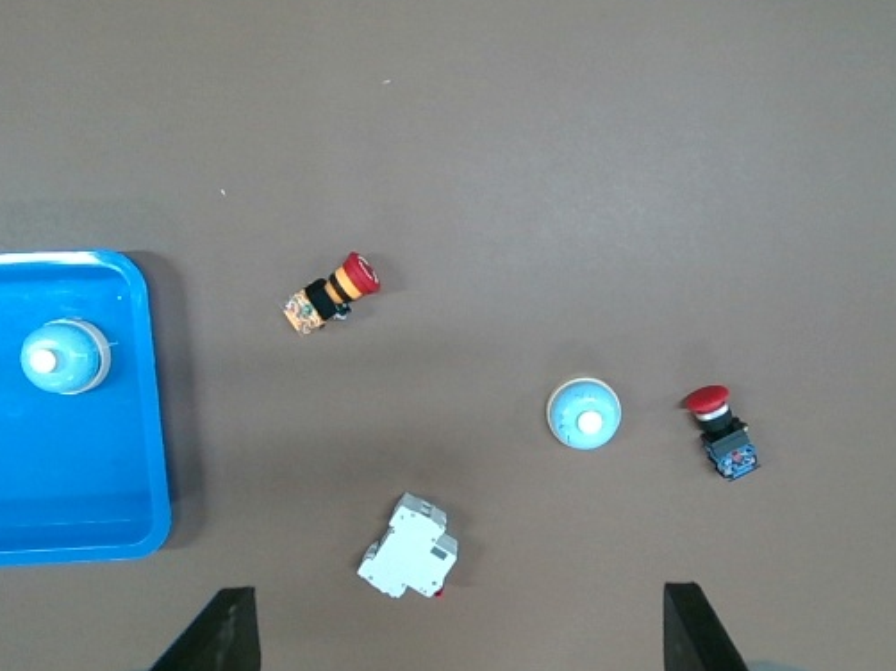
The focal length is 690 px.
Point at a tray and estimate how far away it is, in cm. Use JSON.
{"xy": [43, 477], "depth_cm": 60.5}
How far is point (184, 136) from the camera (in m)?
0.577
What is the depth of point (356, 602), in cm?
63.3
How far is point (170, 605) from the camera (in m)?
0.627
